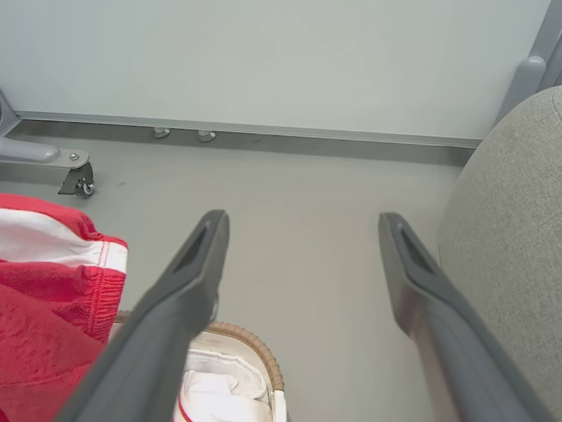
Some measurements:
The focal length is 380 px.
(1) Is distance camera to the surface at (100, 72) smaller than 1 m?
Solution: yep
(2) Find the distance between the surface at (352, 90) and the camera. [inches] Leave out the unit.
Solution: 24.2
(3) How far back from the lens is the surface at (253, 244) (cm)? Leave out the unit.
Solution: 61.3
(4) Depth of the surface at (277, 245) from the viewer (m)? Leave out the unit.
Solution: 0.609
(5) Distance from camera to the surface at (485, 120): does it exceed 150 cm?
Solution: nope
